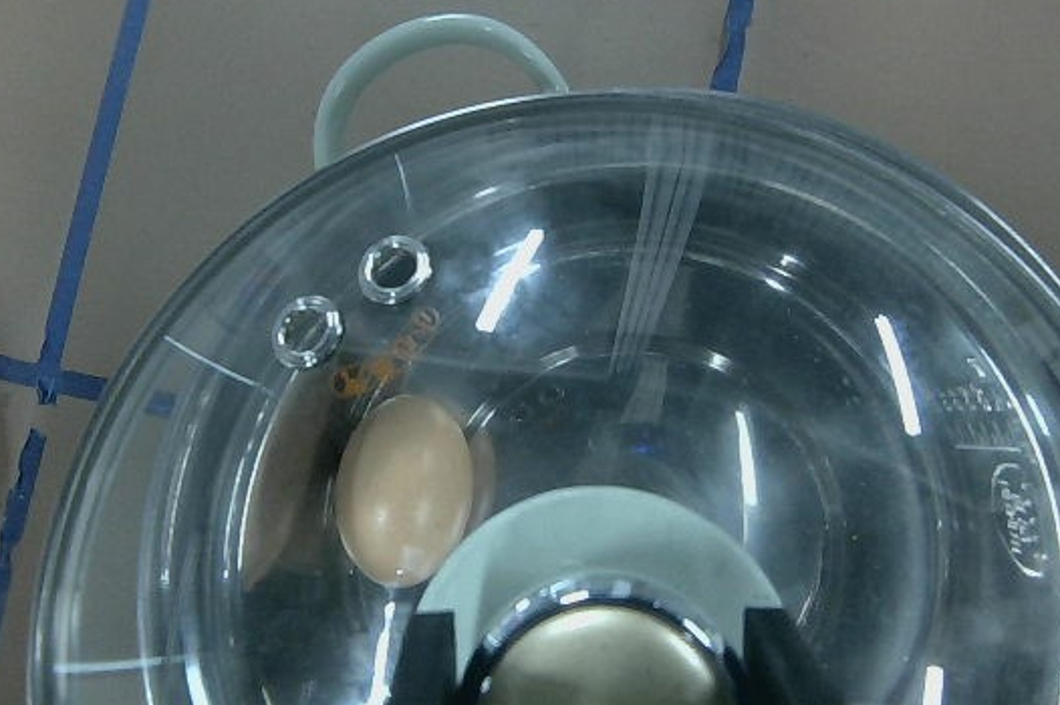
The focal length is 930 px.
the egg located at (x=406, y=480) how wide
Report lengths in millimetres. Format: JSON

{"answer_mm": 41}

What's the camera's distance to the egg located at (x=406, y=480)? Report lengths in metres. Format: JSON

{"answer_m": 0.276}

